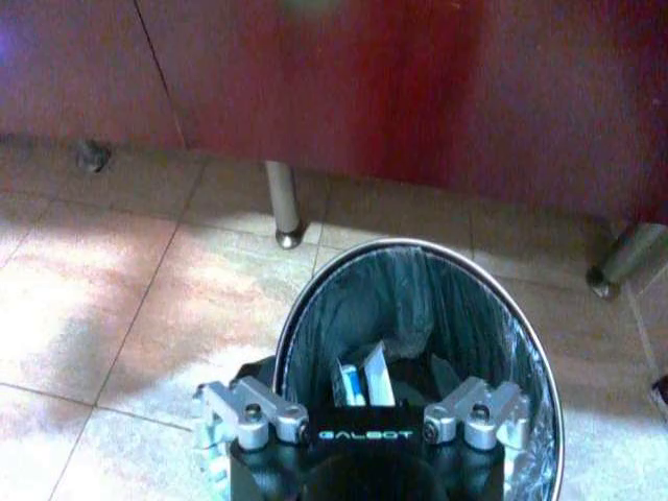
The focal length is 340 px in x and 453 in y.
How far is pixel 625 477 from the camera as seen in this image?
481 mm

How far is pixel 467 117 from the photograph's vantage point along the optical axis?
0.41m

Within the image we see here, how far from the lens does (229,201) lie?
2.436 ft

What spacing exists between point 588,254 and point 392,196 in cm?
39.1

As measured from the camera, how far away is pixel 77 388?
1.806 feet

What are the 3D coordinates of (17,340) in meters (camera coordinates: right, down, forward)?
(-0.559, 0.110, 0.591)

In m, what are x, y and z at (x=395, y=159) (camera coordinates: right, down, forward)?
(0.082, -0.102, 0.472)

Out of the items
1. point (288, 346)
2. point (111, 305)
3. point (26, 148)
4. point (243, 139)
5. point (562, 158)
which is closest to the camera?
point (288, 346)

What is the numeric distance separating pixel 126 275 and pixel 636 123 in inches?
31.77

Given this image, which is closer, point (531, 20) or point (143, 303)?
point (531, 20)

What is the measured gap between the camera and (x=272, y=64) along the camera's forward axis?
1.365 ft

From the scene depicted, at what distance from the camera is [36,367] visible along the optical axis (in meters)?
0.57

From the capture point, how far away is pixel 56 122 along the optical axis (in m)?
0.54

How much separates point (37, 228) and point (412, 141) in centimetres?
78.3

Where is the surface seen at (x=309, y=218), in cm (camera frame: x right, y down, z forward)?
(-5.7, -6.1, 72.1)

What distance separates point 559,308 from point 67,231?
3.219 ft

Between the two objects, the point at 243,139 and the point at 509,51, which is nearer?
the point at 509,51

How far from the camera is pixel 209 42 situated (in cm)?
41.2

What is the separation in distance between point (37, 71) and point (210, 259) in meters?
0.33

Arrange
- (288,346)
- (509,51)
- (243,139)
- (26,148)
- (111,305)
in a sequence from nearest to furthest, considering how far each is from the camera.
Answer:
(288,346), (509,51), (243,139), (111,305), (26,148)

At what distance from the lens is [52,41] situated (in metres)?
0.45

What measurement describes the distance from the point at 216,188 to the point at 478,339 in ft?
2.02

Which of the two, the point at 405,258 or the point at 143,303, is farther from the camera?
the point at 143,303
